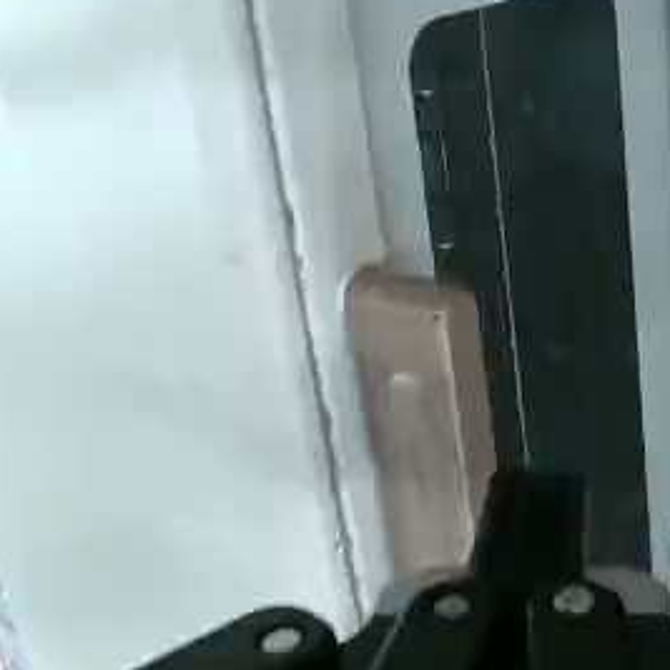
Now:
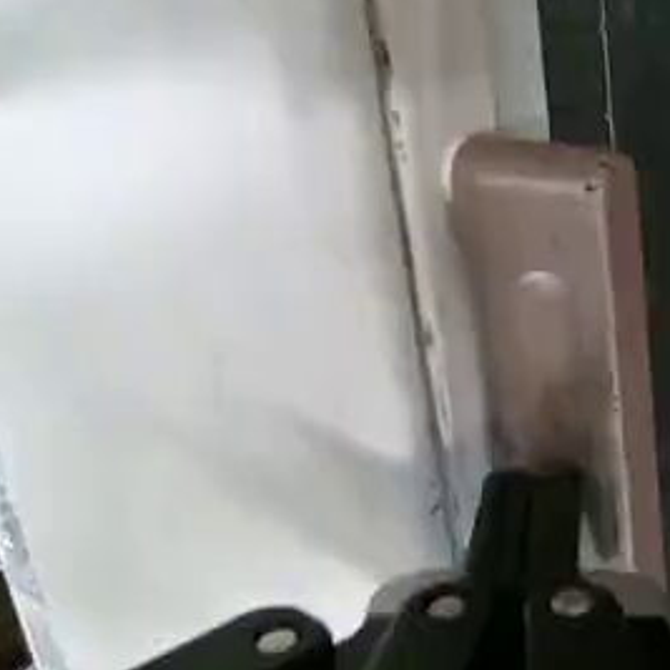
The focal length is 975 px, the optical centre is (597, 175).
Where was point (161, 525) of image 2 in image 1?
[121, 565]
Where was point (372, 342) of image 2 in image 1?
[287, 426]
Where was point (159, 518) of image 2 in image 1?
[119, 558]
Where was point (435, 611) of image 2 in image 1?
on the gripper
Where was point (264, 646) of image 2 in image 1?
on the gripper
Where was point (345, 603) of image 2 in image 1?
hidden
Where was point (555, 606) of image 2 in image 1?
on the gripper
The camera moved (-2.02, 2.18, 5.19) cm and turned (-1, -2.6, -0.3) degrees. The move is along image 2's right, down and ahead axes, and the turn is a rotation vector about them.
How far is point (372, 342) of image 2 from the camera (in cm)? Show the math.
In image 1: (287, 426)
Lens distortion: small
Without the rotation = (287, 426) rotated by (1, 2.6, 0.3) degrees = (335, 403)
Shift in y = 403 − 342 = 61 px
Pixels from centre = 403 − 175 = 228 px
Depth = (focal length × move down − pixels from centre × move ahead) / shift = (975 × 2.18 − 228 × 5.19) / 61 = (2125.5 − 1183.32) / 61 = 942.18 / 61 = 15.4 cm
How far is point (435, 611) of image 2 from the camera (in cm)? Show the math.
In image 1: it moves with the camera, so can't triangulate
Estimated depth ≈ 10.6 cm
